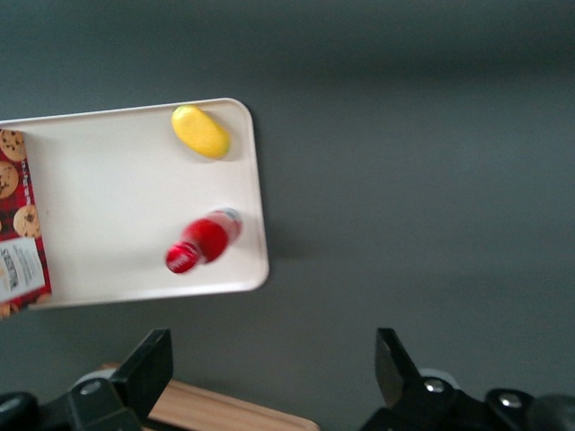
Input: how much do we shift the wrist sideways to center the fingers on the tray at column 120, row 186
In mm, please.
Output: Left by 230 mm.
Input: Please find the distance between the bottle and the gripper's fingertips. In mm, please.
Output: 231 mm.
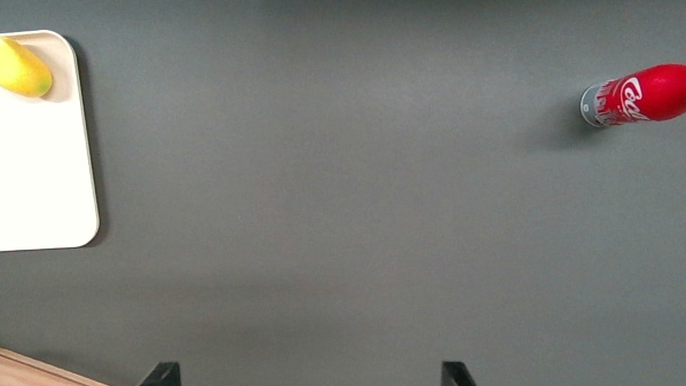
Input: how much do we shift the wrist sideways to center the fingers on the bottle
In mm, please.
Output: Right by 297 mm.
